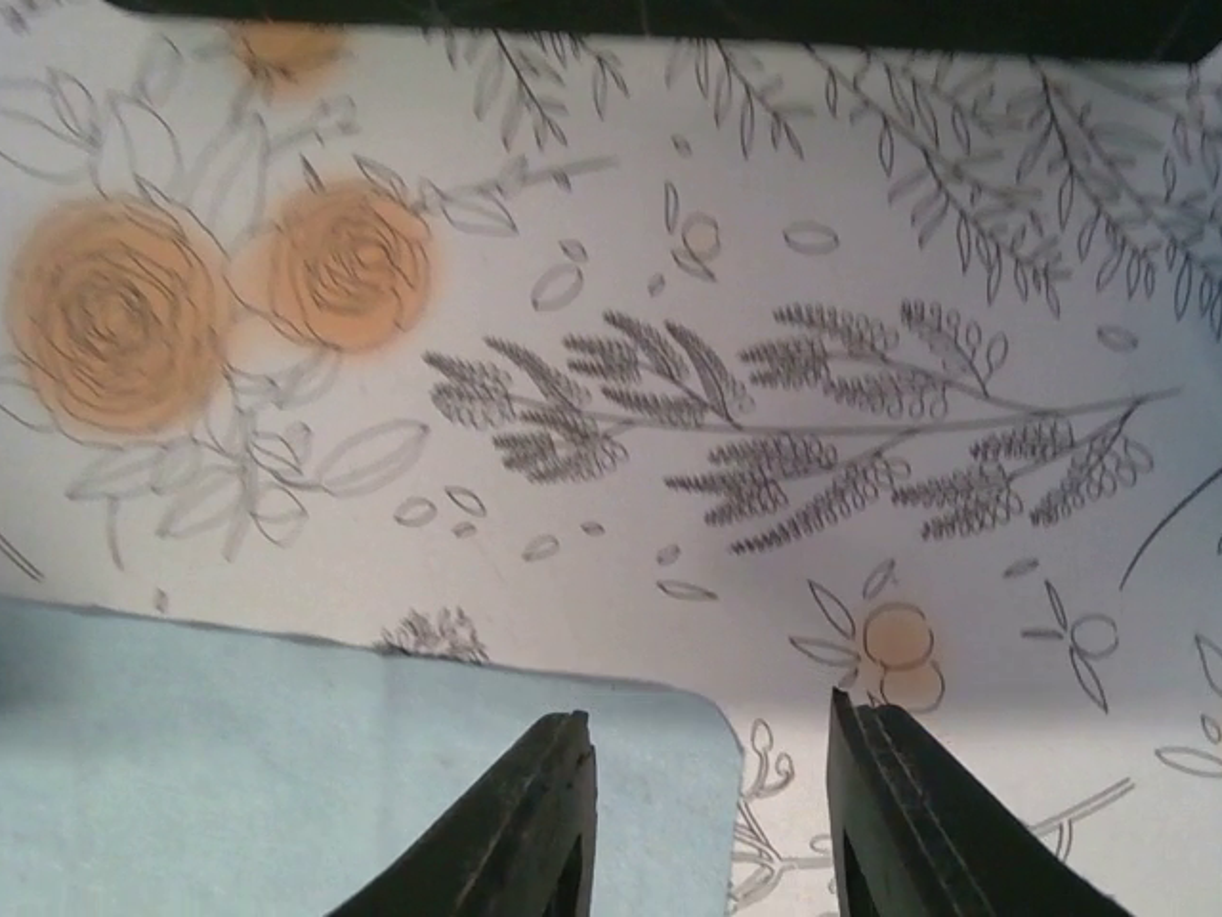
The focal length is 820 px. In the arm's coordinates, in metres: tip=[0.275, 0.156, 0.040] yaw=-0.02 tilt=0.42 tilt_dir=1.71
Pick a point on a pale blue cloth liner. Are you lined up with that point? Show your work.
Pale blue cloth liner: pixel (182, 768)
Going straight down, the gripper lands at: (746, 678)
Gap right in the image ≈ -0.097 m
Gap up in the image ≈ -0.017 m
Image right, in the arm's axes = (cos(yaw), sin(yaw)) = (cos(-0.02), sin(-0.02)) = (1.000, -0.020)
Image up, in the arm's axes = (-sin(yaw), cos(yaw)) = (0.020, 1.000)
Move = gap right * image right + gap up * image up = -0.097 * (1.000, -0.020) + (-0.017) * (0.020, 1.000) = (-0.097, -0.015) m
Goal = tip + move = (0.275, 0.156) + (-0.097, -0.015) = (0.178, 0.141) m
Length of the move = sqrt((-0.097)^2 + (-0.015)^2) = 0.098 m
Lined up (within 0.02 m)? 0.098 >= 0.02, so no
